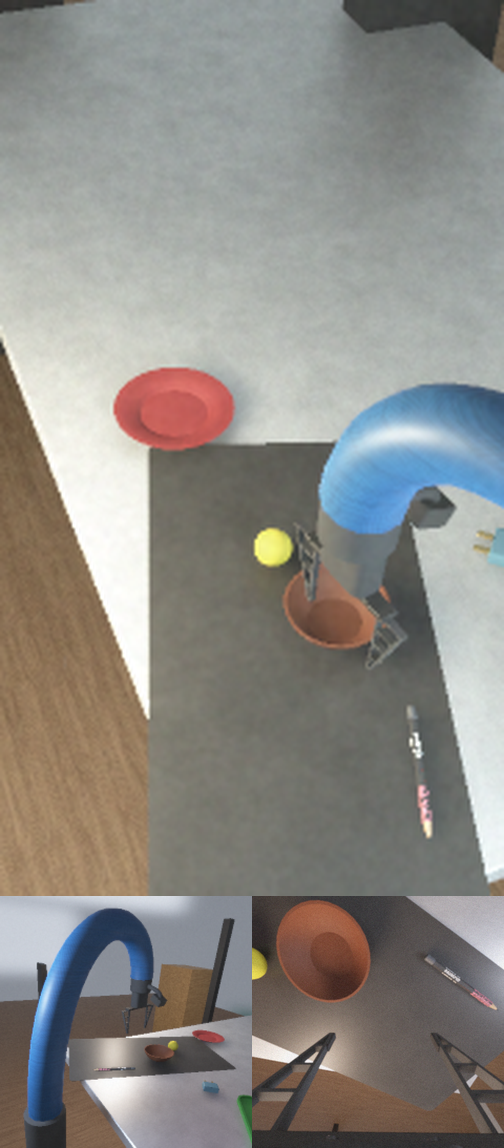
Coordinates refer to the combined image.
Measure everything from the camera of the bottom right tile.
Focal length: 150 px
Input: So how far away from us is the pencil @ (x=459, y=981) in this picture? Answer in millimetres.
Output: ~207 millimetres
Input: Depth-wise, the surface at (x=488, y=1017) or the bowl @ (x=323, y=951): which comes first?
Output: the bowl @ (x=323, y=951)
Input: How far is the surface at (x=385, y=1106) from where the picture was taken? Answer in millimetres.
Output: ~1790 millimetres
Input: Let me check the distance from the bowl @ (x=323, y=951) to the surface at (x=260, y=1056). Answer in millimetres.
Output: ~240 millimetres
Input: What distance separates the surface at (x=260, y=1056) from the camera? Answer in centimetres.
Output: ~29.7 centimetres
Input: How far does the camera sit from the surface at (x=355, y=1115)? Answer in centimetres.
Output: ~189.4 centimetres
